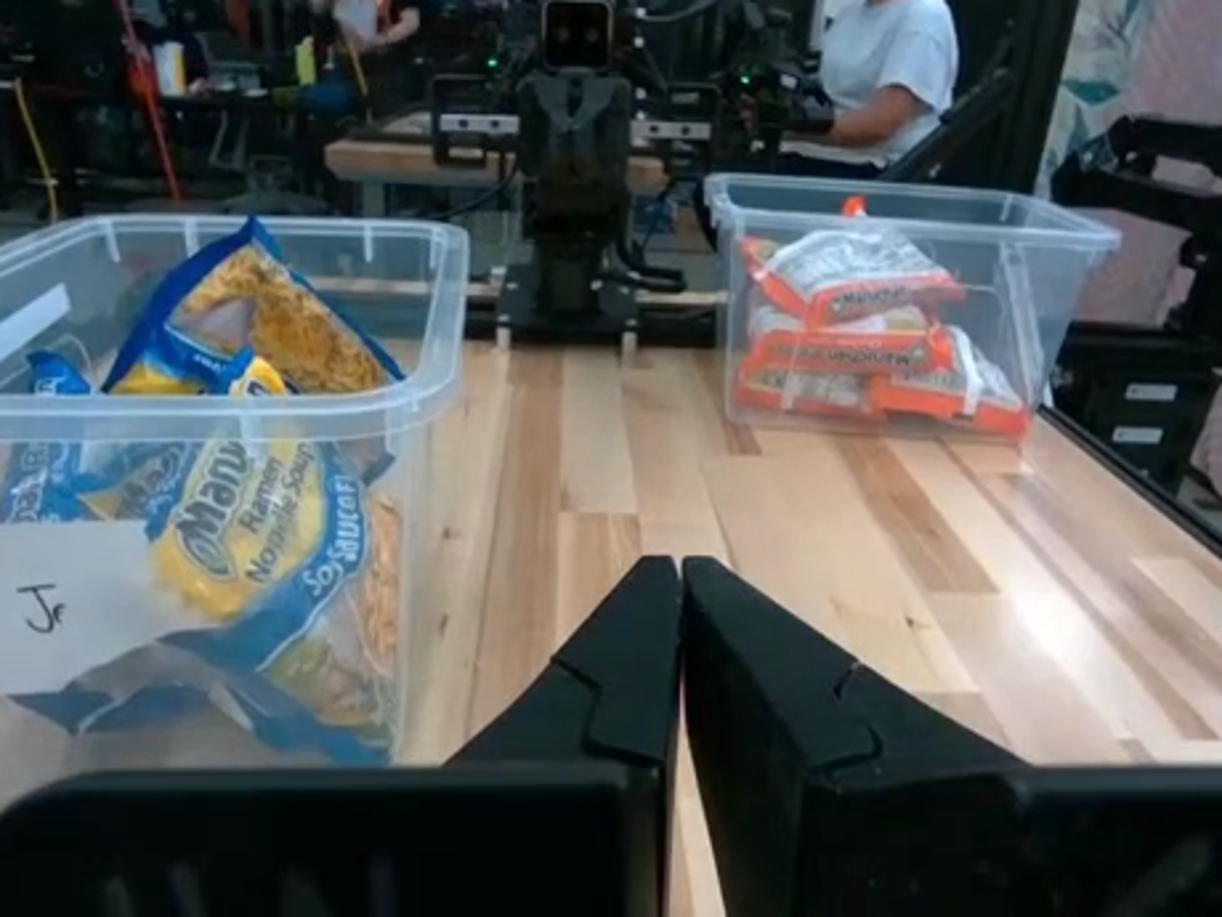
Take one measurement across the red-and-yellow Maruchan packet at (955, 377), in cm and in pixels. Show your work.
Actual size: about 6.4 cm
Endpoints: (947, 418), (966, 332)
Size in pixels = sqrt((966 - 947)^2 + (418 - 332)^2) = 88 px
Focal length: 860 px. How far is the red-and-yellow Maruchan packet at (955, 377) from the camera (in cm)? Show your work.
Depth = focal length * actual size / size in pixels = 860 * 6.4 / 88 = 62.5 cm
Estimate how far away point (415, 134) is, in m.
2.256
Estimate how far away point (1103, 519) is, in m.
0.531
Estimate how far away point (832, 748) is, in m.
0.060
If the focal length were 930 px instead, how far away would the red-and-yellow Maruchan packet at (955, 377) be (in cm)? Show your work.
Depth = focal length * actual size / size in pixels = 930 * 6.4 / 88 = 67.6 cm
